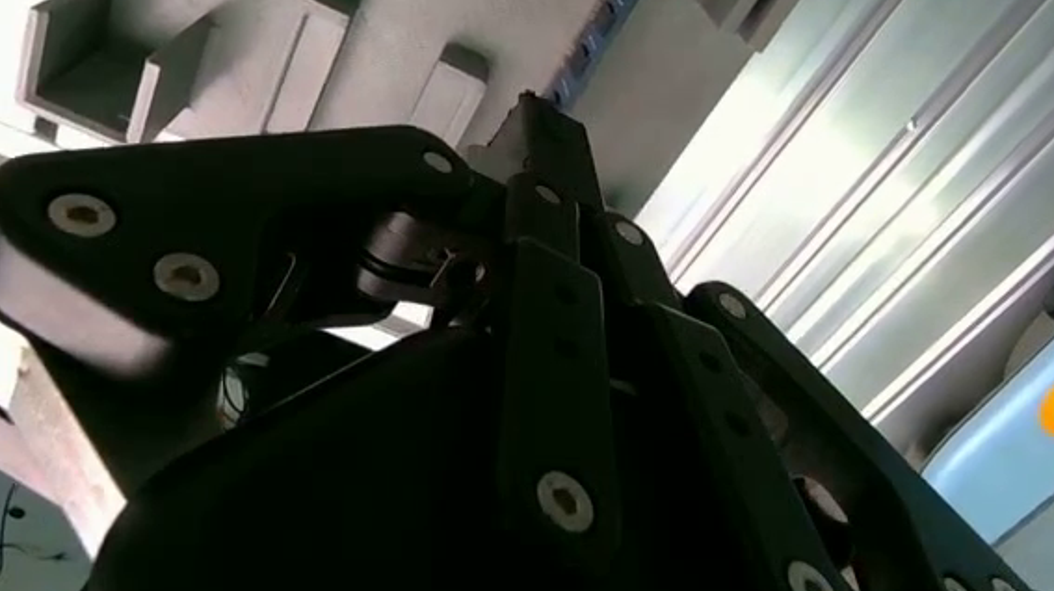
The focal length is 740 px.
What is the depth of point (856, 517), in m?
0.096
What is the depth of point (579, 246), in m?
0.117
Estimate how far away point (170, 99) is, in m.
0.229
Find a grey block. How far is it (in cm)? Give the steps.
Location: (88, 80)
Opposite edges: (27, 27), (192, 85)
Size in the image = √((192 − 27)² + (85 − 27)²) = 175 px
Actual size ≈ 5.0 cm
Depth = focal length × actual size ÷ size in the image = 740 × 5.0 ÷ 175 = 21.1 cm
